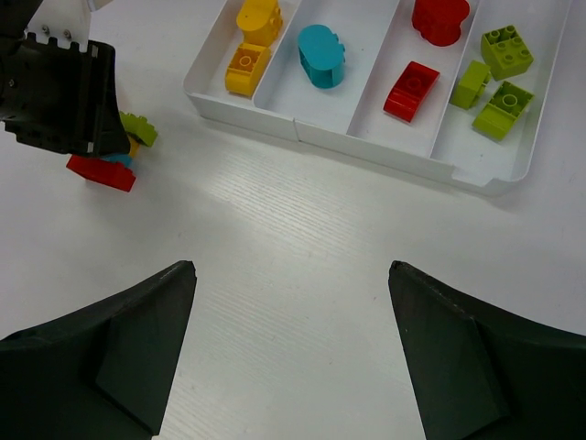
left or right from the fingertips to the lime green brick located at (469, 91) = right
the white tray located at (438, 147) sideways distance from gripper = 14.5cm to the right
